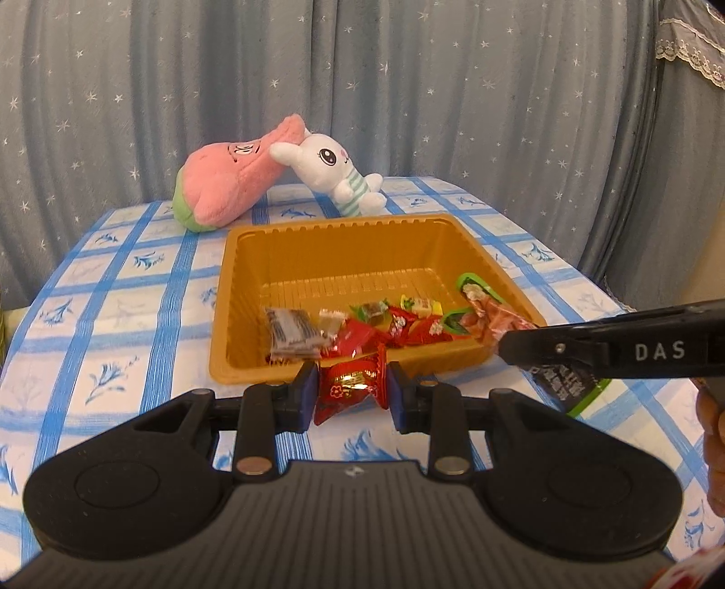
For this image, is the packet at [490, 313] less than 3 inches away from the camera? Yes or no?

No.

Between the white rabbit plush at [335, 172] and the blue-checked tablecloth at [113, 317], what's closest to the camera?

blue-checked tablecloth

Of the two, the pink plush at [231, 190] and the spot at pixel [383, 62], which one is farther back?

spot at pixel [383, 62]

The orange tray at [363, 236] is less than 6.6 inches from camera, true? Yes or no?

No.

What's the as-the-crow-flies distance from the red wrapped candy at [351, 385] to the packet at [490, 313], in inches?

3.7

Could you estimate how far the red wrapped candy at [351, 385] is from the camera, in inches?

5.7

Does the camera see the spot at pixel [176, 409] from a shorter distance than the spot at pixel [214, 159]? Yes or no?

Yes.

Measure how far the blue-checked tablecloth at [113, 317] and the white rabbit plush at [335, 172] are from each other. Answer in inches.

14.1

